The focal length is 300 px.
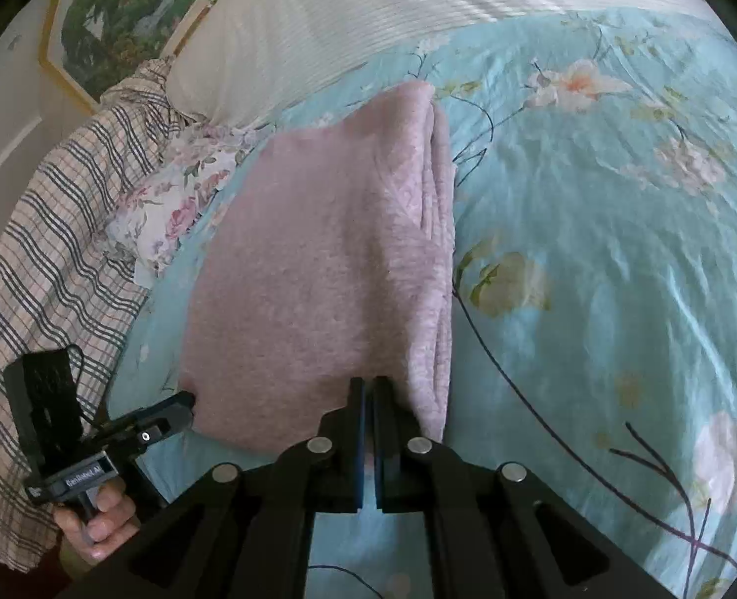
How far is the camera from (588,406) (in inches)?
3.22

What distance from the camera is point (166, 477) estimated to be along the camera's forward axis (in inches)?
6.94

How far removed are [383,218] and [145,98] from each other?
0.897 m

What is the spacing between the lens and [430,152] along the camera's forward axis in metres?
0.175

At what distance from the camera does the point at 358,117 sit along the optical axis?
225 mm

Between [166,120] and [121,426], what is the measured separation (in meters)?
0.850

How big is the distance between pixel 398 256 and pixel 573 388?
0.295 feet

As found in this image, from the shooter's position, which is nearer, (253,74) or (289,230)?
(289,230)

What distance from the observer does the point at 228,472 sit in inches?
2.46

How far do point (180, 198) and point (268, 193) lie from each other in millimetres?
487

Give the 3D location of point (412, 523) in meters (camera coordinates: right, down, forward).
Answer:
(0.018, 0.090, 0.097)

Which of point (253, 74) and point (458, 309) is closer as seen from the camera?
point (458, 309)

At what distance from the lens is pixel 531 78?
19.8 cm

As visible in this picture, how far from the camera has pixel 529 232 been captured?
0.426ft

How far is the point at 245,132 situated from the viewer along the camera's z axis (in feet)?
2.029

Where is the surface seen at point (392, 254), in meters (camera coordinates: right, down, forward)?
(0.010, -0.020, 0.132)

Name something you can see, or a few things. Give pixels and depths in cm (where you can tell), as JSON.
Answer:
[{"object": "plaid cloth", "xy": [62, 229]}, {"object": "floral cloth", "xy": [171, 210], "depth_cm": 53.6}, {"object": "garment", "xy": [319, 278], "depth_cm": 15.0}]

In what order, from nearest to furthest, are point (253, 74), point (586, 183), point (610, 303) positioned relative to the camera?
point (610, 303)
point (586, 183)
point (253, 74)
